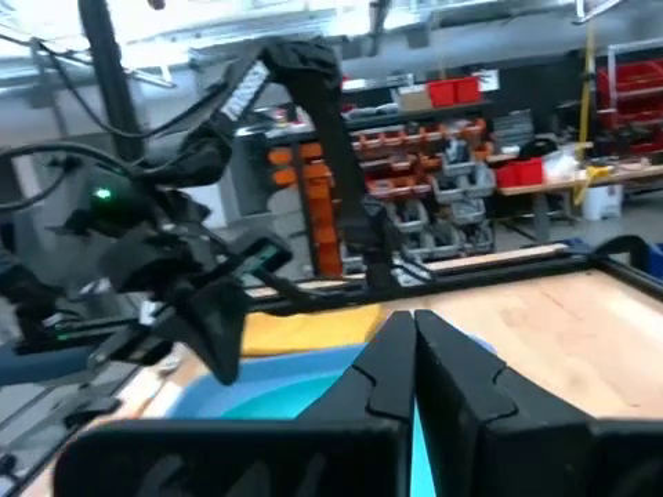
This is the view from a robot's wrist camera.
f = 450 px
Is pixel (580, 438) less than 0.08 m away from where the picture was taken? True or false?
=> True
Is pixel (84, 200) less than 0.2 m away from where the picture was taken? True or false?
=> False
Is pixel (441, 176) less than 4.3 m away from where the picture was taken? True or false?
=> True
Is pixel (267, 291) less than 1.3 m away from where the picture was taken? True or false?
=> True
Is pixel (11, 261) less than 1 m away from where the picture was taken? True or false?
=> True
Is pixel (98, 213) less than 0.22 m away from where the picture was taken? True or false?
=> False
